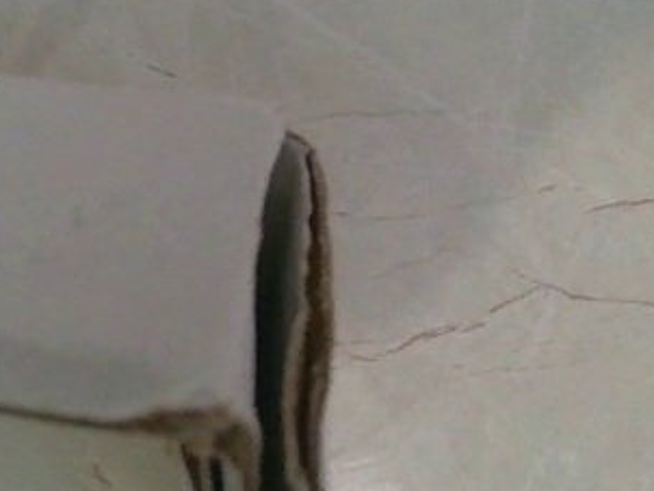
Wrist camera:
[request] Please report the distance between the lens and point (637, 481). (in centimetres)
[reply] 16.9
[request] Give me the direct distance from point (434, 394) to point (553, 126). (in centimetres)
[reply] 5.2
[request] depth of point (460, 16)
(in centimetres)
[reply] 14.3
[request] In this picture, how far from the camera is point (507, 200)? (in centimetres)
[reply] 15.2
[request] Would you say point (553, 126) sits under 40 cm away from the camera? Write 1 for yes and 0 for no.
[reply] 1
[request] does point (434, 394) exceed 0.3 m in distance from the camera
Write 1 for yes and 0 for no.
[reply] 0
